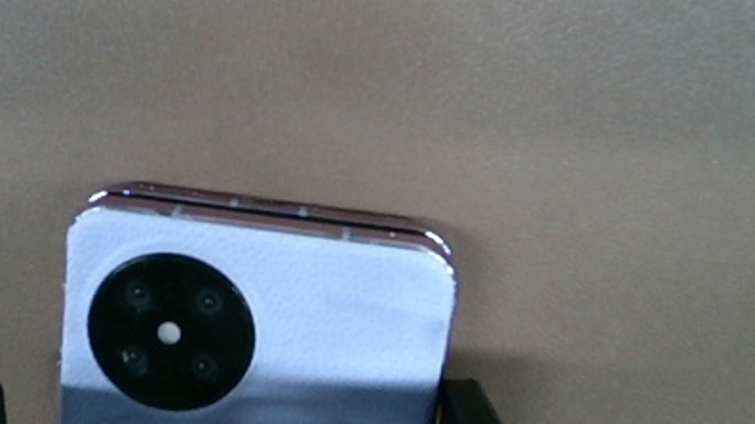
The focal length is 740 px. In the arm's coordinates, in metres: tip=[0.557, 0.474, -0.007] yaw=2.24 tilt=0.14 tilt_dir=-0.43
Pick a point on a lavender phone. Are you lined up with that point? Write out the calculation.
Lavender phone: at (253, 400)
Going straight down, the gripper lands at: (224, 394)
Gap right in the picture ~ 0.010 m
Gap up in the picture ~ 0.011 m
Picture right, in the arm's axes = (cos(yaw), sin(yaw)) = (cos(2.24), sin(2.24)) = (-0.620, 0.784)
Picture up, in the arm's axes = (-sin(yaw), cos(yaw)) = (-0.784, -0.620)
Move = gap right * picture right + gap up * picture up = 0.010 * (-0.620, 0.784) + 0.011 * (-0.784, -0.620) = (-0.015, 0.001) m
New position = tip + move = (0.557, 0.474) + (-0.015, 0.001) = (0.542, 0.475) m
Distance to move = sqrt((-0.015)**2 + 0.001**2) = 0.015 m
Lined up (within 0.02 m)? 0.015 < 0.02, so yes
